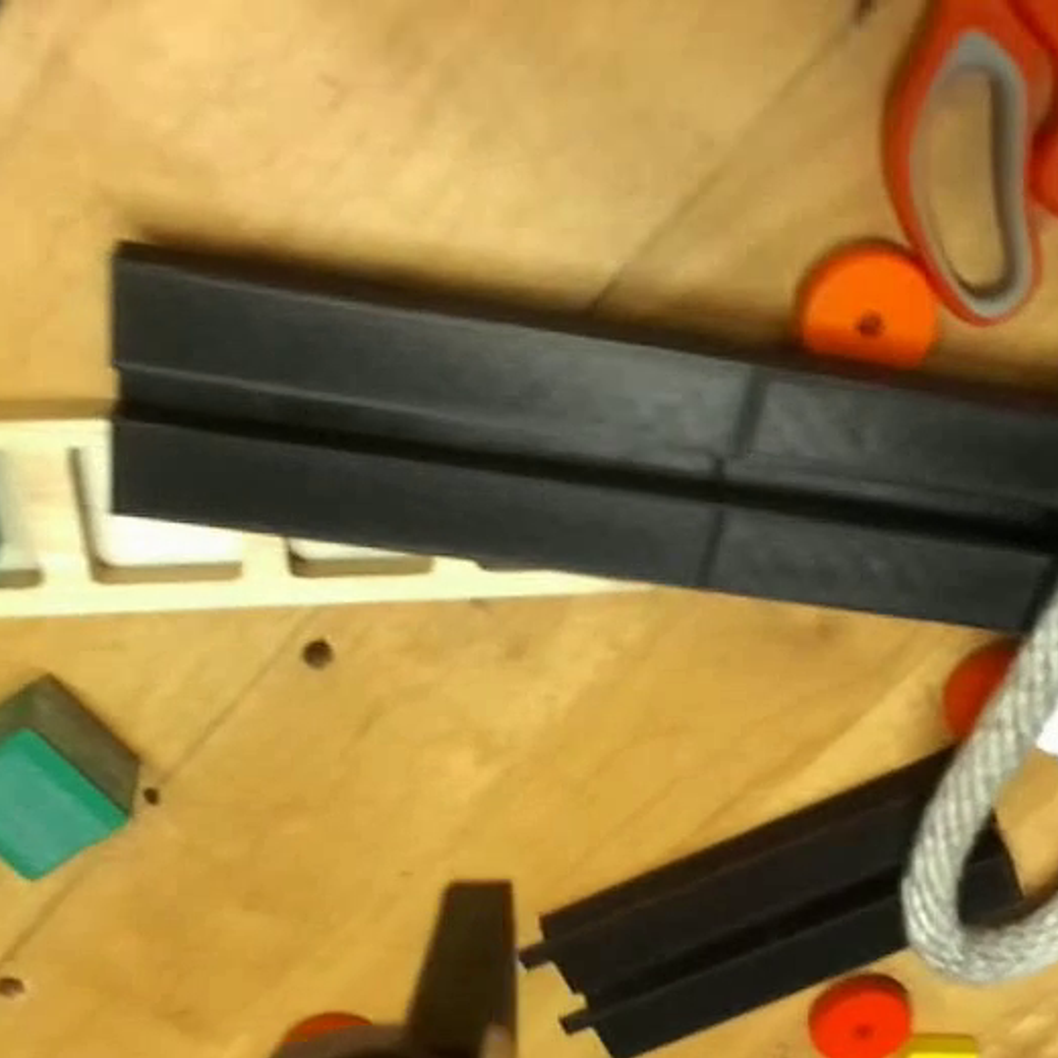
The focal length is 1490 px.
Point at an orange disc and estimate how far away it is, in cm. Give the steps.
Position in the image: (863, 312)
Endpoints: (801, 291), (936, 313)
Span in the image = √((936 − 801)² + (313 − 291)²) = 137 px
Real span ≈ 3.6 cm
Depth = focal length × real span / span in the image = 1490 × 3.6 / 137 = 39.2 cm
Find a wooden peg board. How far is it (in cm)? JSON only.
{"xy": [86, 562], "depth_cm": 39.2}
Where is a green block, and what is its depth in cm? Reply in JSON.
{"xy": [31, 786], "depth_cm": 40.8}
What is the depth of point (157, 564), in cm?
40.4
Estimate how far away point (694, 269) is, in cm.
38.6
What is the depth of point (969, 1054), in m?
0.560
